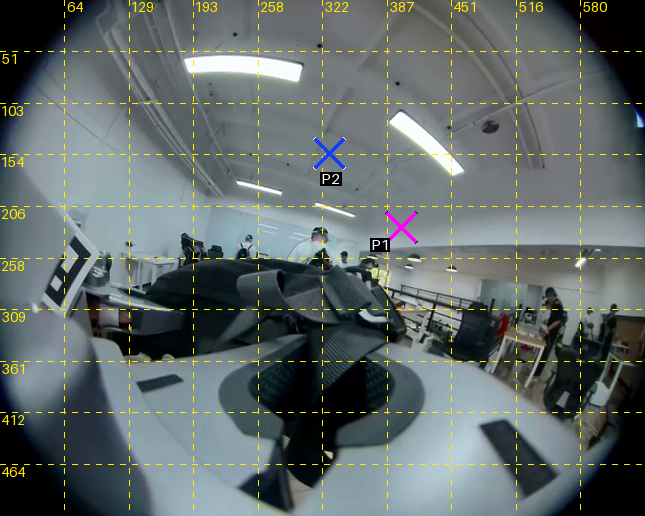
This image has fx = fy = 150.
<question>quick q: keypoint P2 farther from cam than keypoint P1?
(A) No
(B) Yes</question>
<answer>A</answer>
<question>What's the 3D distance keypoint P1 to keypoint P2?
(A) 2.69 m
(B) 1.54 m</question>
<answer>A</answer>
